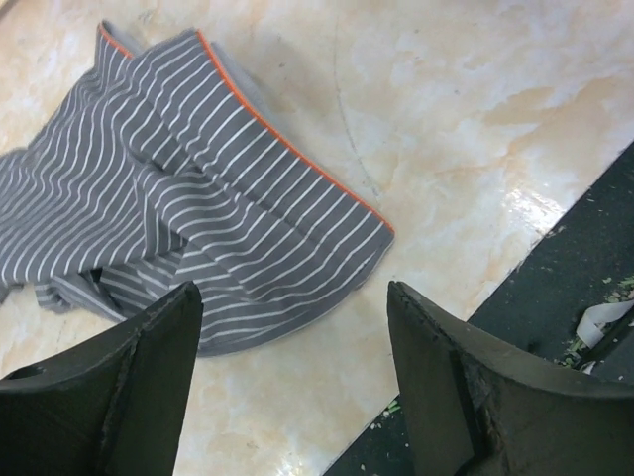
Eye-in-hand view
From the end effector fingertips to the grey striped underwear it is 8 cm.
